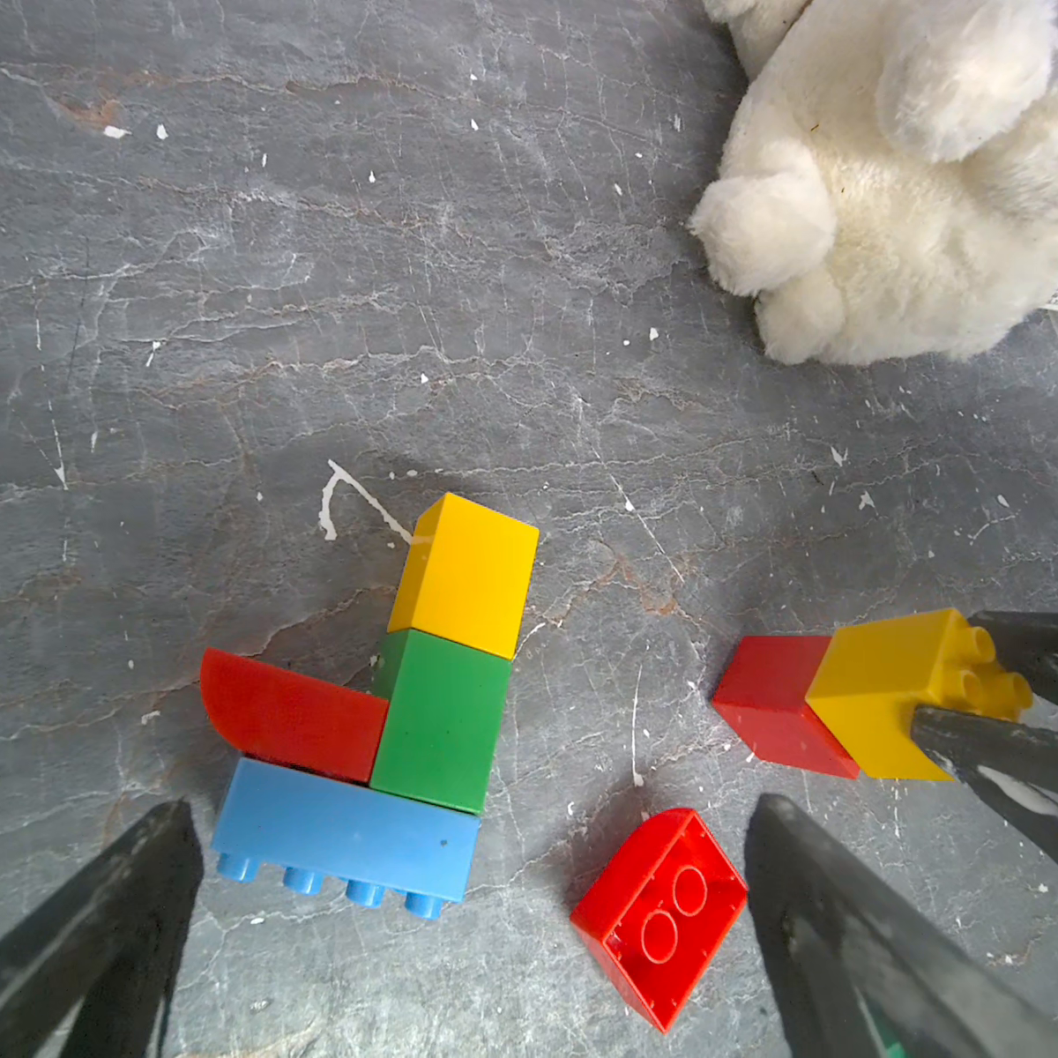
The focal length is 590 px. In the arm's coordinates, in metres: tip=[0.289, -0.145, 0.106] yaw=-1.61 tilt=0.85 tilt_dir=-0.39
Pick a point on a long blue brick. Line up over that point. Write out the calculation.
Long blue brick: pixel (350, 830)
Where the gripper would land: (384, 795)
Error right in the picture: about -0.009 m
Error up in the picture: about -0.007 m
Picture right, in the arm's axes = (cos(yaw), sin(yaw)) = (cos(-1.61), sin(-1.61)) = (-0.039, -0.999)
Picture up, in the arm's axes = (-sin(yaw), cos(yaw)) = (0.999, -0.039)
Move = error right * picture right + error up * picture up = -0.009 * (-0.039, -0.999) + (-0.007) * (0.999, -0.039) = (-0.007, 0.009) m
Goal = tip + move = (0.289, -0.145) + (-0.007, 0.009) = (0.282, -0.136) m
Length of the move = sqrt((-0.007)^2 + 0.009^2) = 0.011 m
Lined up already (within 0.02 m)? 0.011 < 0.02, so yes
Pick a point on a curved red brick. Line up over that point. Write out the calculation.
Curved red brick: pixel (286, 711)
Where the gripper would land: (384, 795)
Error right in the picture: about -0.026 m
Error up in the picture: about 0.019 m
Picture right, in the arm's axes = (cos(yaw), sin(yaw)) = (cos(-1.61), sin(-1.61)) = (-0.039, -0.999)
Picture up, in the arm's axes = (-sin(yaw), cos(yaw)) = (0.999, -0.039)
Move = error right * picture right + error up * picture up = -0.026 * (-0.039, -0.999) + 0.019 * (0.999, -0.039) = (0.020, 0.025) m
Goal = tip + move = (0.289, -0.145) + (0.020, 0.025) = (0.309, -0.120) m
Length of the move = sqrt(0.020^2 + 0.025^2) = 0.032 m
Lined up already (within 0.02 m)? 0.032 >= 0.02, so no
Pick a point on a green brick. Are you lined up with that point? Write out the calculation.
Green brick: pixel (438, 724)
Where the gripper would land: (384, 795)
Error right in the picture: about 0.013 m
Error up in the picture: about 0.016 m
Picture right, in the arm's axes = (cos(yaw), sin(yaw)) = (cos(-1.61), sin(-1.61)) = (-0.039, -0.999)
Picture up, in the arm's axes = (-sin(yaw), cos(yaw)) = (0.999, -0.039)
Move = error right * picture right + error up * picture up = 0.013 * (-0.039, -0.999) + 0.016 * (0.999, -0.039) = (0.015, -0.014) m
Goal = tip + move = (0.289, -0.145) + (0.015, -0.014) = (0.304, -0.159) m
Length of the move = sqrt(0.015^2 + (-0.014)^2) = 0.021 m
Lined up (within 0.02 m)? 0.021 >= 0.02, so no
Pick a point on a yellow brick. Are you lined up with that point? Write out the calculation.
Yellow brick: pixel (469, 571)
Where the gripper would land: (384, 795)
Error right in the picture: about 0.022 m
Error up in the picture: about 0.054 m
Picture right, in the arm's axes = (cos(yaw), sin(yaw)) = (cos(-1.61), sin(-1.61)) = (-0.039, -0.999)
Picture up, in the arm's axes = (-sin(yaw), cos(yaw)) = (0.999, -0.039)
Move = error right * picture right + error up * picture up = 0.022 * (-0.039, -0.999) + 0.054 * (0.999, -0.039) = (0.053, -0.024) m
Goal = tip + move = (0.289, -0.145) + (0.053, -0.024) = (0.342, -0.169) m
Length of the move = sqrt(0.053^2 + (-0.024)^2) = 0.058 m
Lined up (within 0.02 m)? 0.058 >= 0.02, so no
